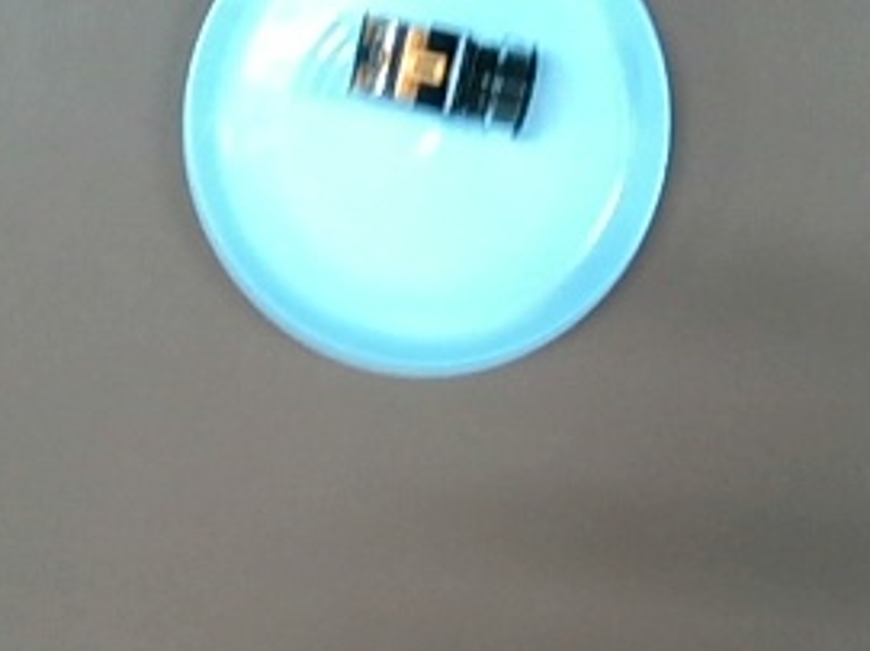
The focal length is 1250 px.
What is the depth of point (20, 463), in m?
0.530
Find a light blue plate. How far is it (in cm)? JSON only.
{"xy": [415, 245], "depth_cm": 49.9}
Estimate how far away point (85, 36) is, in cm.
48.4
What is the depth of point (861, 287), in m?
0.506
